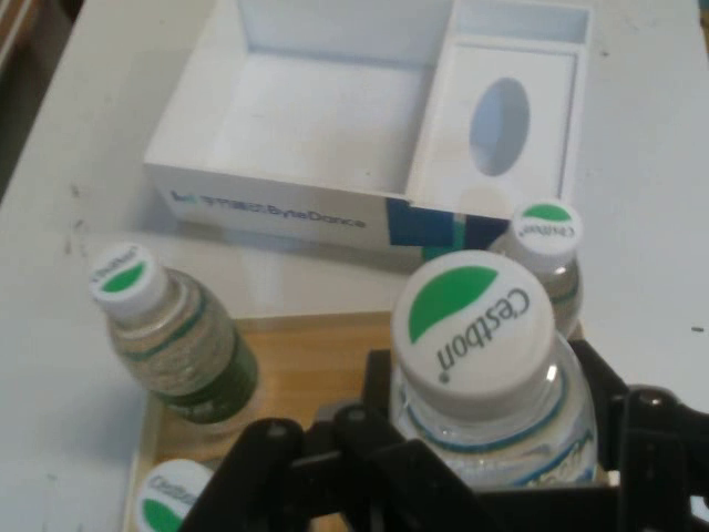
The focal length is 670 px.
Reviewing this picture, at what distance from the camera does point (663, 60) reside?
58.3 centimetres

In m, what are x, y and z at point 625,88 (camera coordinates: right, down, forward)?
(0.229, -0.150, 0.573)

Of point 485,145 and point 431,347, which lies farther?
point 485,145

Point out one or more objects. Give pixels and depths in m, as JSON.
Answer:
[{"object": "white cap", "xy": [476, 321], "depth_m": 0.137}]

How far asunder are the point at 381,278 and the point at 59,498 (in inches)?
10.57

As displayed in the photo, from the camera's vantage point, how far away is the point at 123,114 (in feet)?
2.013

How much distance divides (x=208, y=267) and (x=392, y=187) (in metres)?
0.160

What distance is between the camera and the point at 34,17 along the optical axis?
0.894 metres

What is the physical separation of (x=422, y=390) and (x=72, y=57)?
2.076 feet

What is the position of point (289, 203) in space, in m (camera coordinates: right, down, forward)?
(-0.048, -0.045, 0.487)

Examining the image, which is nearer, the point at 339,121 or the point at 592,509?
the point at 592,509

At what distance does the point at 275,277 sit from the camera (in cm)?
52.0

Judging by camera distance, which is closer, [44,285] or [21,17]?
[44,285]

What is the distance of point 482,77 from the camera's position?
498 mm

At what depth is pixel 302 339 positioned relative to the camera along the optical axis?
0.488 meters

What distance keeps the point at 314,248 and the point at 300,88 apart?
165 mm

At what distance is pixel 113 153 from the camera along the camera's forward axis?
59.3cm

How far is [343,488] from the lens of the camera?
5.07 inches
